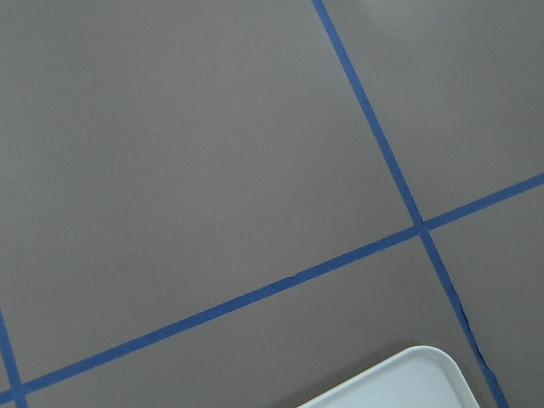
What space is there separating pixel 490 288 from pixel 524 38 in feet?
0.878

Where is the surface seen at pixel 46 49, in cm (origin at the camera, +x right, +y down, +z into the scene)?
(-23.5, -16.3, 40.9)

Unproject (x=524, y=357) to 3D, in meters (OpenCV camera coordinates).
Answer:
(0.233, 0.140, 0.363)

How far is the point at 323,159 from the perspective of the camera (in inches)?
15.47

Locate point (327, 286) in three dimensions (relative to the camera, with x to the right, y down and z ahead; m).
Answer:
(0.052, 0.075, 0.372)

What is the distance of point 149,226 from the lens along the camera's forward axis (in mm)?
379

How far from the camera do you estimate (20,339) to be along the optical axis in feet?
1.179

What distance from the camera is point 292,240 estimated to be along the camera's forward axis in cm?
37.9

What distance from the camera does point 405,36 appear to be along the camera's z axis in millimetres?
417

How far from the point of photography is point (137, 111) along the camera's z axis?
15.69 inches

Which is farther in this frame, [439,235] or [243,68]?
[243,68]

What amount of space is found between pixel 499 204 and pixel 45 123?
0.457 meters

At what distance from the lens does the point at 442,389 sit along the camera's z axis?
355 millimetres

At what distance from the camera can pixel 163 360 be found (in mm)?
359

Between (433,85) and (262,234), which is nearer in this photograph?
(262,234)

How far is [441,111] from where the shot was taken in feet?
1.322

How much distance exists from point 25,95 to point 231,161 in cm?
22.2

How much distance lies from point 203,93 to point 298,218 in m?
0.159

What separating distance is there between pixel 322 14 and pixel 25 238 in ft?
1.228

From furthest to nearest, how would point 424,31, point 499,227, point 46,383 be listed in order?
point 424,31, point 499,227, point 46,383

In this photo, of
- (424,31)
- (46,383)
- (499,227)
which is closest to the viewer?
(46,383)

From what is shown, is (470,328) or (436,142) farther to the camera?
(436,142)

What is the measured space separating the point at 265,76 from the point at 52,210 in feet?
0.815
